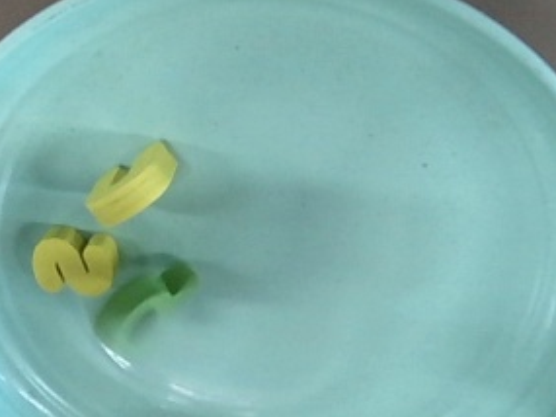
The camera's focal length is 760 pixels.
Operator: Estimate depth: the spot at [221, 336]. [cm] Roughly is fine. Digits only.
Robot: 24
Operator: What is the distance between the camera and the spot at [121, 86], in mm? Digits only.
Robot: 198
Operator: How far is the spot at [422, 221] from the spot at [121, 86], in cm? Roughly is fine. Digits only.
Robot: 9
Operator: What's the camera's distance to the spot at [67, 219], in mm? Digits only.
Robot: 218
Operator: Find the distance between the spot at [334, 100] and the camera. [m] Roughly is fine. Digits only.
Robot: 0.20
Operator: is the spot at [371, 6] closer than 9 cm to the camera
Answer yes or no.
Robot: no
